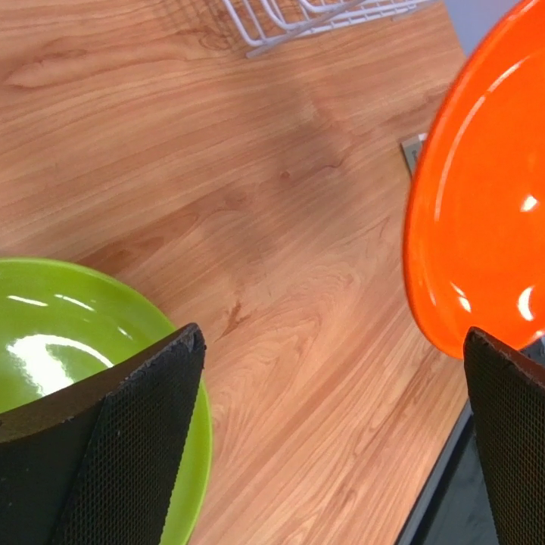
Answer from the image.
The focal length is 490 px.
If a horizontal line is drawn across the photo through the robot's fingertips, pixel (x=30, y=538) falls below it.
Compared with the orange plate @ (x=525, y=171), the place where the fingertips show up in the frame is lower.
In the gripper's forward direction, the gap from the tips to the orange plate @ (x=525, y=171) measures 0.082 m.
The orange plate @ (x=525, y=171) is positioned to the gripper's right.
